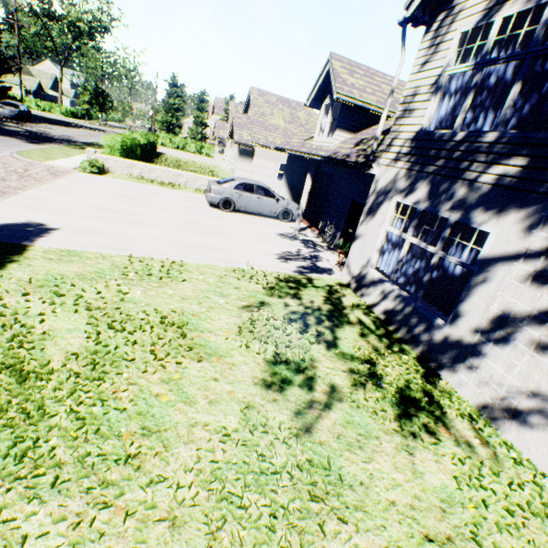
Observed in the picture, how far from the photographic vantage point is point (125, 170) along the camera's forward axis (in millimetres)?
16921

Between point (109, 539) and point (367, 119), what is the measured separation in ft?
42.4

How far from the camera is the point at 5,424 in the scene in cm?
305

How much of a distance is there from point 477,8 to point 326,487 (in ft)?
28.1

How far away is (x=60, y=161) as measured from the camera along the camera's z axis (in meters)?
15.7

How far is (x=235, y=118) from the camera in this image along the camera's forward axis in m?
23.4

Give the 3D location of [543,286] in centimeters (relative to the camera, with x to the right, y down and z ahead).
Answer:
(389, 18, 417)

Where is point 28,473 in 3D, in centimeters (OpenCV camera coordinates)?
(-222, 180, 274)

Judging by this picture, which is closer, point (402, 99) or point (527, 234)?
point (527, 234)

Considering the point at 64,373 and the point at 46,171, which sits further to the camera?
the point at 46,171

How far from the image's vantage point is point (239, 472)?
3159 mm

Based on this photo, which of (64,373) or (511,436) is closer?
(64,373)

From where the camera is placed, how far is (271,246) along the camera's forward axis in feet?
35.3

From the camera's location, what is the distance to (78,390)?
3.65m

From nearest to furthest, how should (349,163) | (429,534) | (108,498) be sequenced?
1. (108,498)
2. (429,534)
3. (349,163)

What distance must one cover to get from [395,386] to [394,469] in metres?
1.64

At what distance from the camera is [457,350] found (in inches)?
211

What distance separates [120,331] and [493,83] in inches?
319

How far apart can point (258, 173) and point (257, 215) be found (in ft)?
32.5

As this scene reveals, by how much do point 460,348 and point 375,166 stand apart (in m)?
5.10

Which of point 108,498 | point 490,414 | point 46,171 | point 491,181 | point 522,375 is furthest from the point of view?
point 46,171

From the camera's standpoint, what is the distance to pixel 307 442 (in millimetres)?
3681

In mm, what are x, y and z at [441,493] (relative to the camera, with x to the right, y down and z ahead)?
(1968, 2564, 3455)
